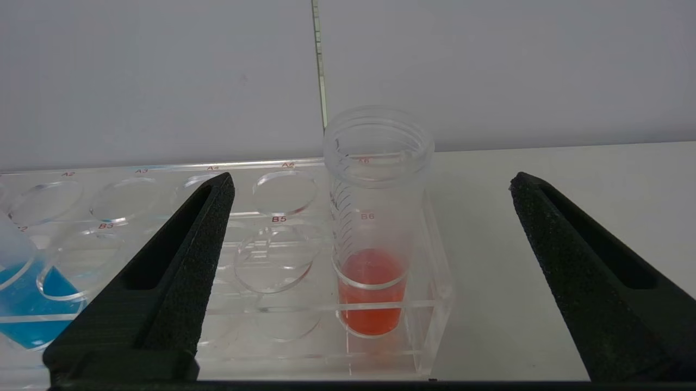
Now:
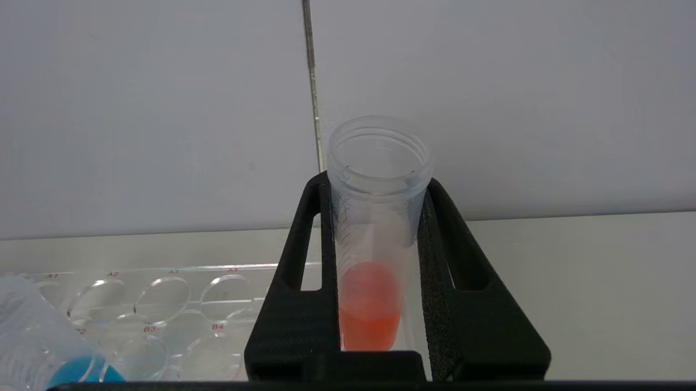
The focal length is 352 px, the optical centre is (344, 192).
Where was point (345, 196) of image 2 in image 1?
moved
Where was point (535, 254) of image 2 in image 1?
[563, 185]
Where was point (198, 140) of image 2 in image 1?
[177, 43]
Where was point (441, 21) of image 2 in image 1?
out of view
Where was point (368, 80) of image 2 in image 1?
out of view
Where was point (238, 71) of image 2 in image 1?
out of view
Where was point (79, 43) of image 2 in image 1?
out of view
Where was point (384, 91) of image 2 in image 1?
out of view
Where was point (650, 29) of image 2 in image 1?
out of view
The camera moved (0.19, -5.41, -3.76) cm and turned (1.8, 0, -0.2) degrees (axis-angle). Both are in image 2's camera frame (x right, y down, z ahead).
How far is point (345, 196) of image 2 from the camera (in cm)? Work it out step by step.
Match in image 1: it moved, so can't triangulate
Estimated depth ≈ 11.0 cm
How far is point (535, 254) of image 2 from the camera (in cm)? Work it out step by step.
Match in image 1: (563, 185)
Lens distortion: small
Corrected for the turn = (563, 185) rotated by (-1.8, 0, 0.2) degrees = (563, 197)
Parallax in y = 197 - 254 = -57 px
Pixels from centre = 197 - 192 = 5 px
Depth = (focal length * move down - pixels from centre * move ahead) / parallax = (352 * (-5.41) - 5 * (-3.76)) / (-57) = (-1904.32 - (-18.8)) / (-57) = -1885.52 / (-57) = 33.1 cm
